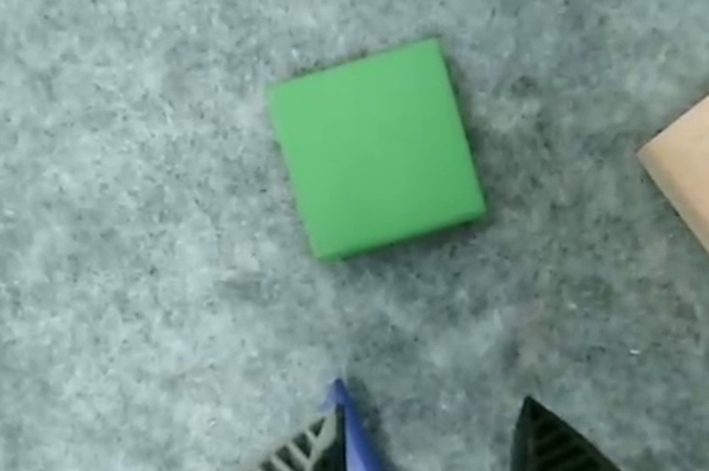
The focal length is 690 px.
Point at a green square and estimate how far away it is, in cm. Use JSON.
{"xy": [368, 129], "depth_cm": 13.4}
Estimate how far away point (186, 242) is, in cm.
15.9
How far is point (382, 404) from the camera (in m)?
0.15
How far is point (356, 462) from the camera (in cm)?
14.6
